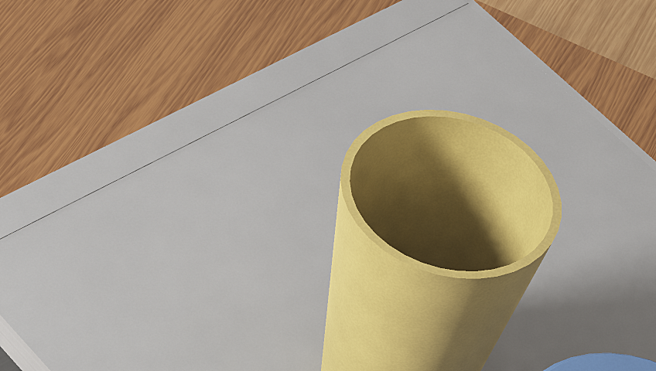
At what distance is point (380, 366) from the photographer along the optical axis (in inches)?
30.78

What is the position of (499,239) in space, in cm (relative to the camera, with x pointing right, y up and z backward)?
(5.8, -1.8, -79.9)

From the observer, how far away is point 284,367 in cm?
83.0

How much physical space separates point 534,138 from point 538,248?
7.25 inches

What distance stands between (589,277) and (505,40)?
0.126 meters

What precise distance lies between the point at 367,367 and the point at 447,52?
0.205 m

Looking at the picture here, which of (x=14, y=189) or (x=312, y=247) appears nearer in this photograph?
(x=312, y=247)

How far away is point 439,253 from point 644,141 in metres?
1.009

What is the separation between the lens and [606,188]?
0.916 metres

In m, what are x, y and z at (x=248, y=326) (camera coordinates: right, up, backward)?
(-0.028, -0.050, -0.840)

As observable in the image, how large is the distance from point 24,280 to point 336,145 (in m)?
0.140

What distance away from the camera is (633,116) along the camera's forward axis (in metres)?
1.823

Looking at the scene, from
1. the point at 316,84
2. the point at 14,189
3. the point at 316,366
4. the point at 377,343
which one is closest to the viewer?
the point at 377,343

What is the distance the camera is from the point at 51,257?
845 mm

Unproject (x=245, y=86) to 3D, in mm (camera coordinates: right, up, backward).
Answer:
(-32, 38, -919)

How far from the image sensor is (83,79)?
174.8 cm

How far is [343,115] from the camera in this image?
919 mm

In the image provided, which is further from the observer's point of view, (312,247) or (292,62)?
(292,62)

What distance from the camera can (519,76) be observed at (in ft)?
3.118

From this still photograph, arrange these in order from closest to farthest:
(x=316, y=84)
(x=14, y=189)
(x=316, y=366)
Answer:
1. (x=316, y=366)
2. (x=316, y=84)
3. (x=14, y=189)

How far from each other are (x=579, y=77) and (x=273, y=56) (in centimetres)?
24.2

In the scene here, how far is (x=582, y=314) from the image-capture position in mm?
871
